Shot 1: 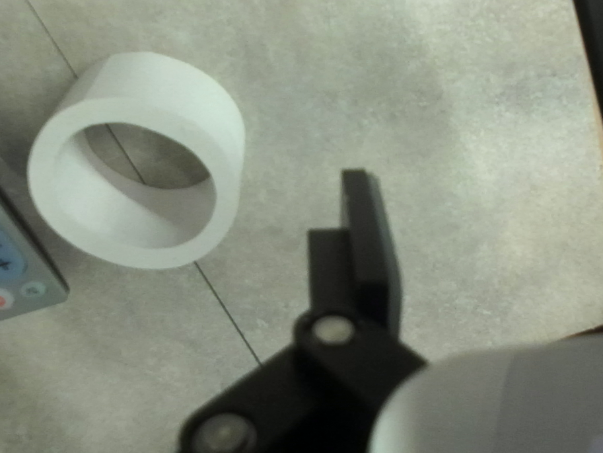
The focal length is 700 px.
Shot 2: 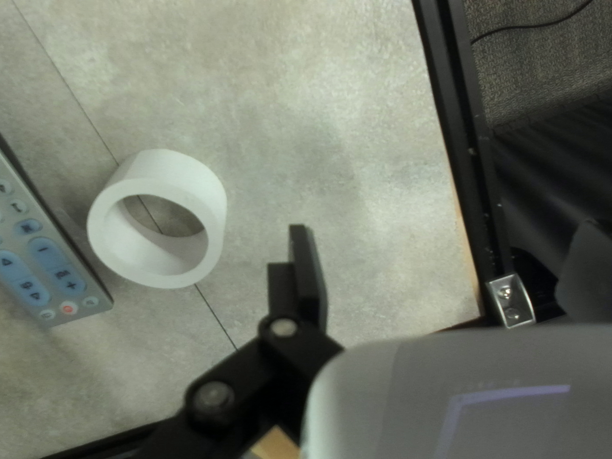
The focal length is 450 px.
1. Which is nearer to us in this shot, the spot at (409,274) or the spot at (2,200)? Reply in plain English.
The nearer one is the spot at (2,200).
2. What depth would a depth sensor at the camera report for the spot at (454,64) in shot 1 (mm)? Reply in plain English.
Close to 246 mm.
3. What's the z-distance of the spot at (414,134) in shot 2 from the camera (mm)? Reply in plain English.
I'd say 250 mm.
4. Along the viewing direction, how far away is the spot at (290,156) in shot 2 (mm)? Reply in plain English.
249 mm or so.
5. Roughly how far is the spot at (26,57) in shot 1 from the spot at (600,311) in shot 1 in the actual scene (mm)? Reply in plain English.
Just about 252 mm.
